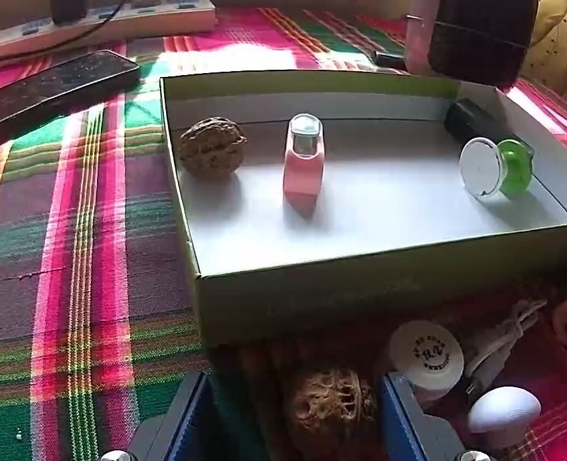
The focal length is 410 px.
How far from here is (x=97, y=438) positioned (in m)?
0.11

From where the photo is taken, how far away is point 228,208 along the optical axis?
0.18 meters

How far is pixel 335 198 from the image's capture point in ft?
0.65

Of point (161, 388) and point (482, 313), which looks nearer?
point (161, 388)

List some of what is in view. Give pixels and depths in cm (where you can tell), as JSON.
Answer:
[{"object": "coiled white cable", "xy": [500, 339]}, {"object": "pink dispenser", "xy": [305, 163], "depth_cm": 18.3}, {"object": "white round cap", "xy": [427, 356], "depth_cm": 11.9}, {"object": "wrinkled walnut", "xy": [330, 406], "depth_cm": 10.2}, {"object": "phone", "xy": [38, 100], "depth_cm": 23.5}, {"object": "power strip", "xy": [144, 23], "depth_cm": 36.1}]

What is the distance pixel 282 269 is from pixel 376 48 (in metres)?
0.38

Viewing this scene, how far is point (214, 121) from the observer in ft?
0.61

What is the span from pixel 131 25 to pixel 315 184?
0.995 ft

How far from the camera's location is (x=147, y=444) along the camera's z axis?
0.08 meters

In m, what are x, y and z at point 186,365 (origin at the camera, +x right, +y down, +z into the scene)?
(-0.033, 0.044, 0.129)

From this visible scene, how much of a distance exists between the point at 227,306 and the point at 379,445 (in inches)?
2.58

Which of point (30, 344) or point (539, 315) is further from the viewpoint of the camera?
point (539, 315)

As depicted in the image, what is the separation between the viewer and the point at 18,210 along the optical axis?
0.572ft

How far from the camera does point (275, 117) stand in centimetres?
24.3

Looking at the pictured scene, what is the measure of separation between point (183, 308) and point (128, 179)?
0.281 ft

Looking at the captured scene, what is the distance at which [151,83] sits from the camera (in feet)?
0.92

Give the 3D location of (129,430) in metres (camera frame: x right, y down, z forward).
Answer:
(-0.049, 0.061, 0.110)

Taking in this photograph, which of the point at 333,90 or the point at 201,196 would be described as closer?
the point at 201,196
